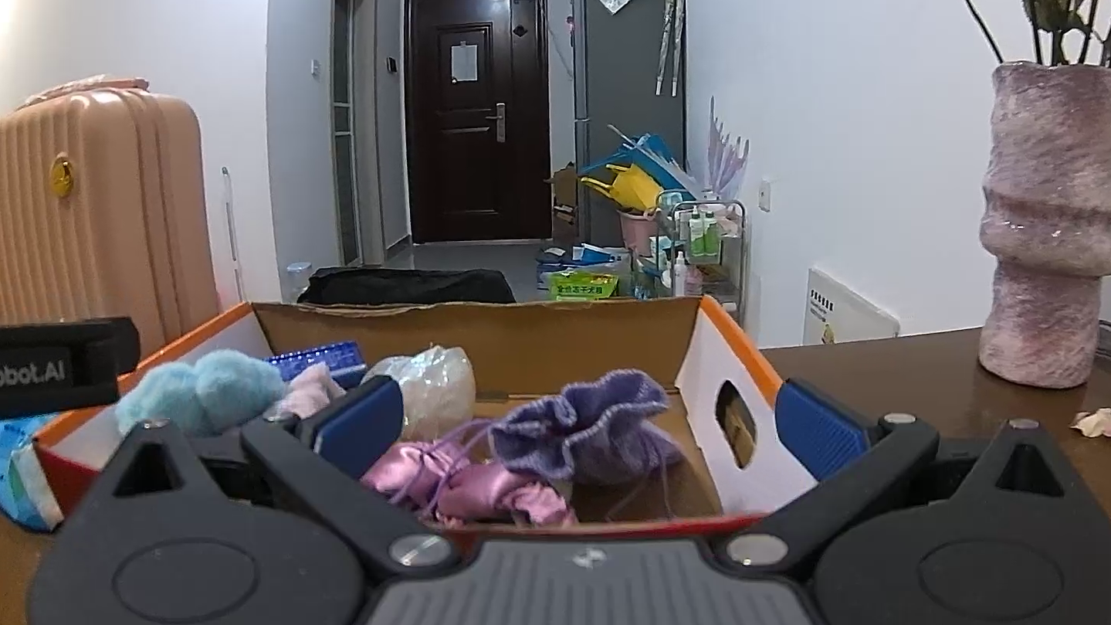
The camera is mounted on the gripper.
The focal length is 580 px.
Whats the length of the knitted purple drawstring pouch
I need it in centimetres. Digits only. 5.3
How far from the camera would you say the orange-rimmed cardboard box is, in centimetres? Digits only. 30.0
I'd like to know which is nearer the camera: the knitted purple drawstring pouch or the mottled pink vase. knitted purple drawstring pouch
